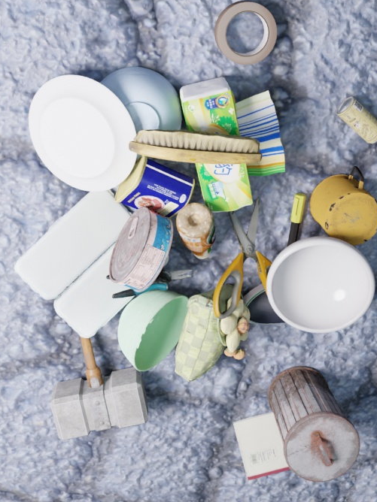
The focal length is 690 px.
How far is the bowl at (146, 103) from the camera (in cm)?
107.8
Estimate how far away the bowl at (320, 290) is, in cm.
116.0
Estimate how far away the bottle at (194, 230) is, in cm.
112.9
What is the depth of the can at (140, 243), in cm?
109.9
